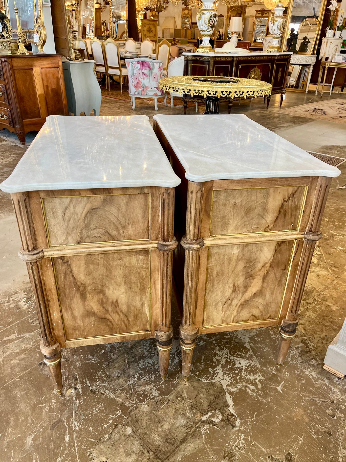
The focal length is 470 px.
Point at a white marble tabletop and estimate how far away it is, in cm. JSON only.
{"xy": [235, 149], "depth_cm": 175.0}
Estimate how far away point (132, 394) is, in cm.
180.7
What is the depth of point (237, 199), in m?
1.555
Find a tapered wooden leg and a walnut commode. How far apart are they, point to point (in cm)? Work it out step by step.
Tapered wooden leg: pixel (37, 285), depth ≈ 156.0 cm
Walnut commode: pixel (240, 226), depth ≈ 159.8 cm
Difference across the image ≈ 70.9 cm
Depth difference = 159.8 − 156.0 = 3.8 cm
Distance = √(difference across the image² + depth difference²) = √(70.9² + 3.8²) = 71.0 cm
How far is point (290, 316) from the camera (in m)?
1.824
